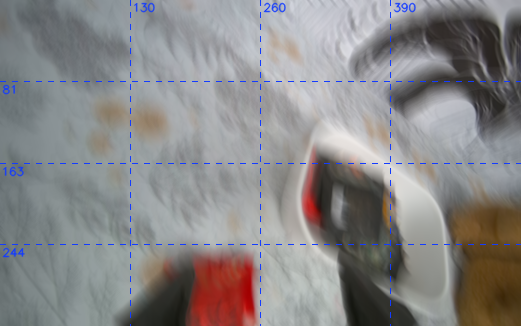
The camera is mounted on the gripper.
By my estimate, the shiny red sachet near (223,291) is 18.3 cm from the camera.
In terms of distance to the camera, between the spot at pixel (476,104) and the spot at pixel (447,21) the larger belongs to the spot at pixel (476,104).
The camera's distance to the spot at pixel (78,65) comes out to 21.7 cm.
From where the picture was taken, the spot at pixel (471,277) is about 32.6 cm away.
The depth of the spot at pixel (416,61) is 38.6 cm.
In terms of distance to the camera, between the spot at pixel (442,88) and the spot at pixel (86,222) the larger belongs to the spot at pixel (442,88).
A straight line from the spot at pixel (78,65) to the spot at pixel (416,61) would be 57.8 cm long.
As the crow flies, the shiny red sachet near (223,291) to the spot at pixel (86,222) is 14.6 cm.
